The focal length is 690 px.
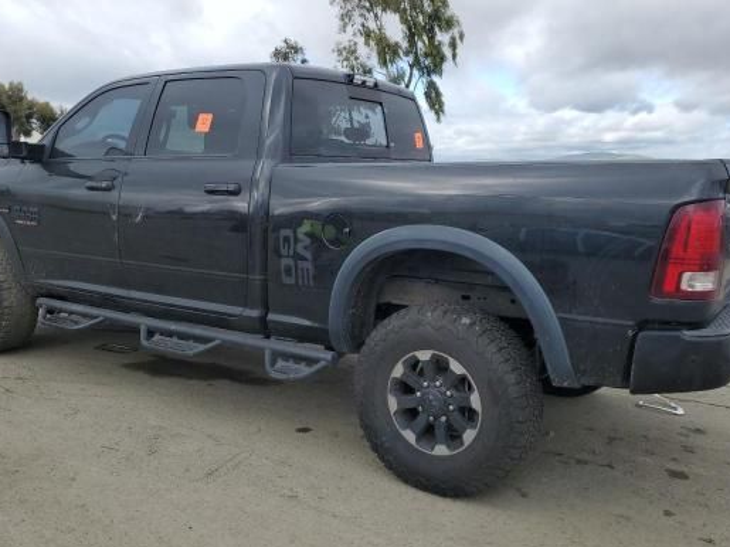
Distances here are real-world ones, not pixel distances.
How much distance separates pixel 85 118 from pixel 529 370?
3.23m

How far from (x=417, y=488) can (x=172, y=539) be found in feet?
3.42

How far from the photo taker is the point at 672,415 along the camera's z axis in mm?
4033

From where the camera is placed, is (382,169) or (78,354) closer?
(382,169)

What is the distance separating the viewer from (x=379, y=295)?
333cm

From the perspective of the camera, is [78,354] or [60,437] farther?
[78,354]

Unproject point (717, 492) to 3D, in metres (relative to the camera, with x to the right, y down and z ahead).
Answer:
(1.58, 0.98, 3.11)

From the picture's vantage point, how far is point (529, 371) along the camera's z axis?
2815mm

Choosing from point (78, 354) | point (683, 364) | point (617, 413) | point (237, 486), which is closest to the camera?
point (683, 364)

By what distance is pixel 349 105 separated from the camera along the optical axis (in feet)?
13.3

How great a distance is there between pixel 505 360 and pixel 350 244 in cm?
88

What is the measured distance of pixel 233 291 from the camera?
3.57 metres

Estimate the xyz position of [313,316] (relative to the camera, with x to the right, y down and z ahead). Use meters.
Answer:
(-0.25, 0.21, 3.34)

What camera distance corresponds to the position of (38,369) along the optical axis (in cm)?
451

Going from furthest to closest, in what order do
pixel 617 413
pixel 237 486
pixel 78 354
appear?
pixel 78 354, pixel 617 413, pixel 237 486

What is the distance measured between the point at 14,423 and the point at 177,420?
819 millimetres

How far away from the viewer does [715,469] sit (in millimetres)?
3341

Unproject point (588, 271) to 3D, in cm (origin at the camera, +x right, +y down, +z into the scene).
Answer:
(84, -1, 260)

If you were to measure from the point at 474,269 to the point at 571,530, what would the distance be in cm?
112

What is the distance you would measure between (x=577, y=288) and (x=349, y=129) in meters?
1.86

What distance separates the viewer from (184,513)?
108 inches

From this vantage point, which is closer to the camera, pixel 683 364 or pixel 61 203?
pixel 683 364

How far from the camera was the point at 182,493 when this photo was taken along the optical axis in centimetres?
290
